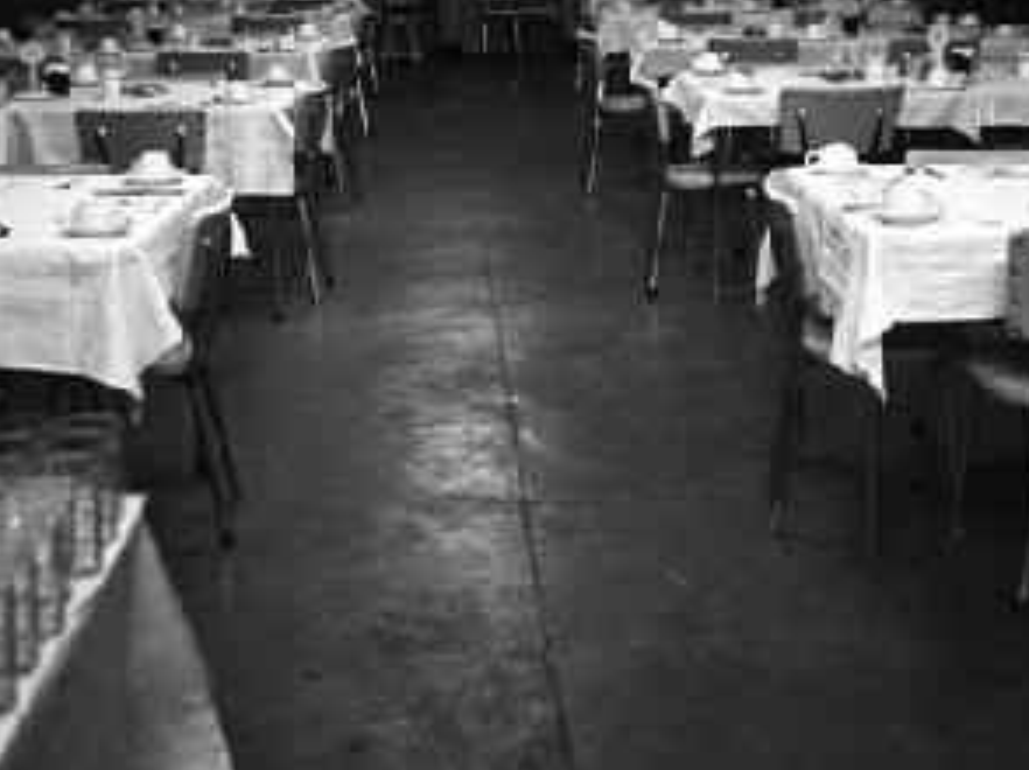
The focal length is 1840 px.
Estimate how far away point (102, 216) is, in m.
4.031
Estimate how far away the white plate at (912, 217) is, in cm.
394.8
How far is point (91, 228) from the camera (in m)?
4.020
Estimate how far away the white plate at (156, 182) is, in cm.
458.2
